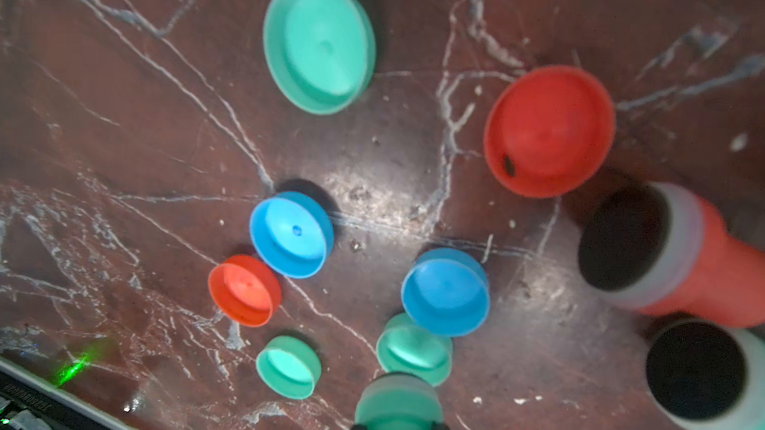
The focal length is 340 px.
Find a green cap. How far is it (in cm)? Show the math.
Location: (413, 352)
Endpoints: (381, 334), (450, 372)
Size in the image = √((450 − 381)² + (372 − 334)²) = 79 px
Real size ≈ 2.7 cm
Depth = focal length × real size / size in the image = 340 × 2.7 / 79 = 11.6 cm
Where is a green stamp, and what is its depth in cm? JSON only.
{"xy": [738, 389], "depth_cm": 7.4}
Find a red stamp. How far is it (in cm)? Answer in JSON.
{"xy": [680, 258], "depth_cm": 6.3}
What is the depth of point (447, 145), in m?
0.090
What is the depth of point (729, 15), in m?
0.065
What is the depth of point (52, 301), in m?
0.180
